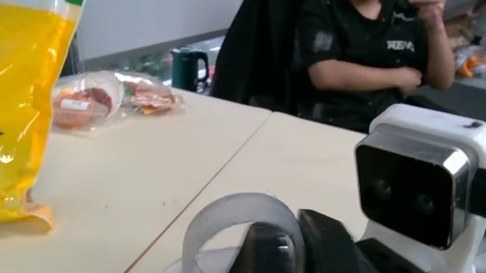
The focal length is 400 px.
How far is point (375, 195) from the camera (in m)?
0.16
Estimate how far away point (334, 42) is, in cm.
115.0
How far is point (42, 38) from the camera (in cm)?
40.7
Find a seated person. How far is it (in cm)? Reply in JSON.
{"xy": [365, 42], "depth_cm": 115.6}
